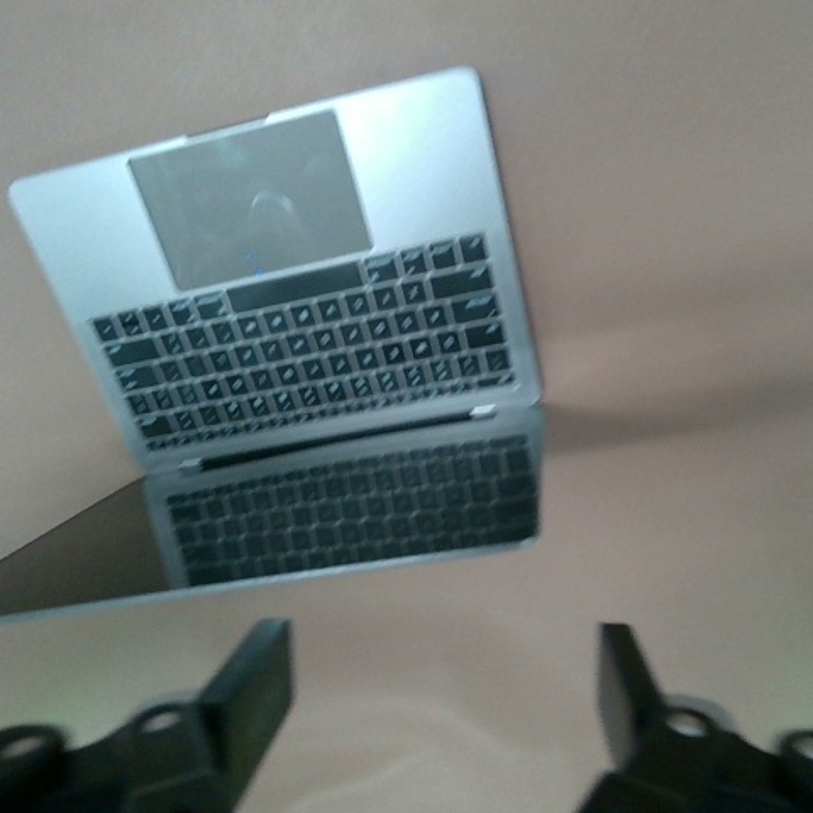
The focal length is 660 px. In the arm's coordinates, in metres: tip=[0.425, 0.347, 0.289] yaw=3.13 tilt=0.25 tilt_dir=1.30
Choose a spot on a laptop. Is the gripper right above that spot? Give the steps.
Laptop: at (287, 287)
Going straight down, the gripper lands at: (499, 344)
Offset right in the image ≈ -0.137 m
Offset up in the image ≈ 0.039 m
Image right, in the arm's axes = (cos(yaw), sin(yaw)) = (cos(3.13), sin(3.13)) = (-1.000, 0.012)
Image up, in the arm's axes = (-sin(yaw), cos(yaw)) = (-0.012, -1.000)
Move = offset right × image right + offset up × image up = -0.137 × (-1.000, 0.012) + 0.039 × (-0.012, -1.000) = (0.137, -0.041) m
Goal = tip + move = (0.425, 0.347) + (0.137, -0.041) = (0.562, 0.306) m
Distance to move = √(0.137² + (-0.041)²) = 0.143 m
Lined up (within 0.02 m)? 0.143 ≥ 0.02, so no
